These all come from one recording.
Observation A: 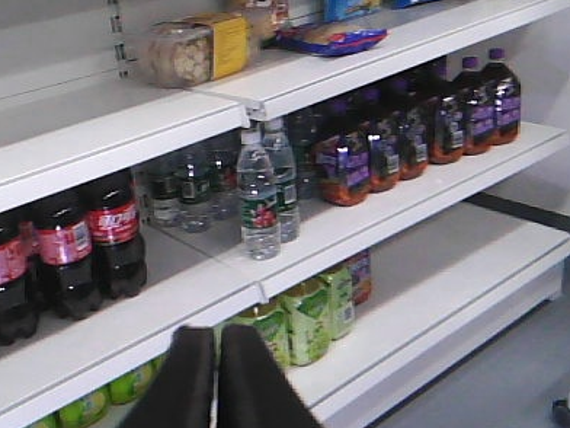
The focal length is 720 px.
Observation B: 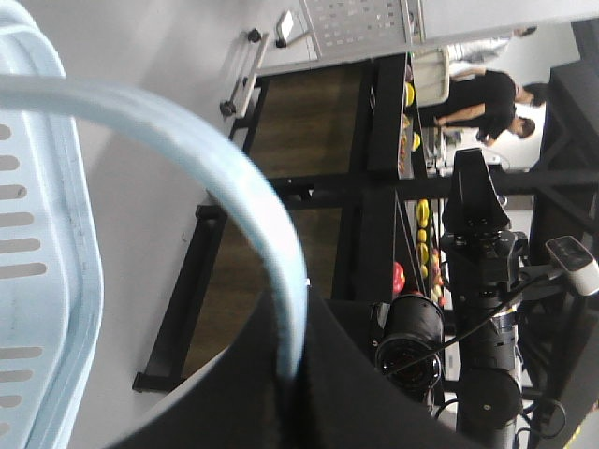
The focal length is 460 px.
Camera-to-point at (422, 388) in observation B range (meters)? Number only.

0.445

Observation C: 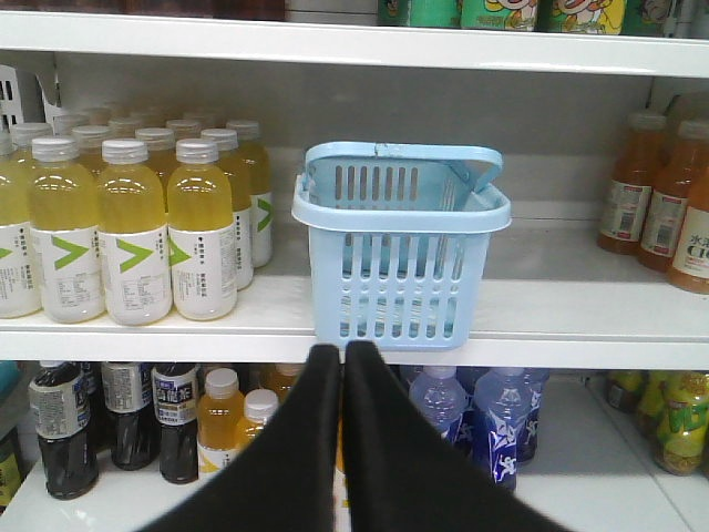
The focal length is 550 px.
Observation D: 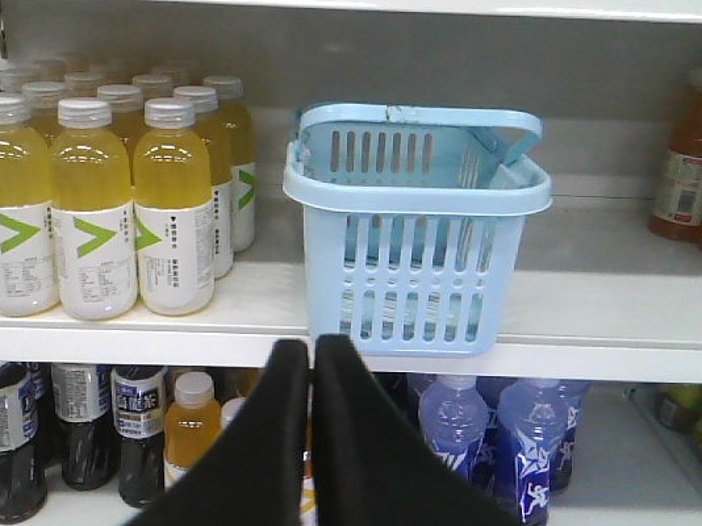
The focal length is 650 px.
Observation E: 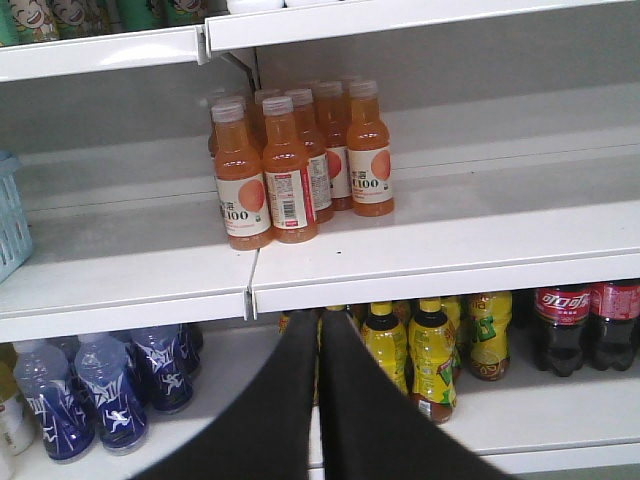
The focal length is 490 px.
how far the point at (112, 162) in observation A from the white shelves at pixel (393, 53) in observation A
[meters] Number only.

0.538

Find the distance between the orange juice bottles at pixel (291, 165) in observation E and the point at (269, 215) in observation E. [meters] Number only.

0.084

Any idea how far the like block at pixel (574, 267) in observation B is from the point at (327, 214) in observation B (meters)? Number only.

1.177

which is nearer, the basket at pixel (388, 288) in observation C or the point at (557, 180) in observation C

basket at pixel (388, 288) in observation C

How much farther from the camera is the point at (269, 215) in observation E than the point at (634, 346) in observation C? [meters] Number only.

0.120

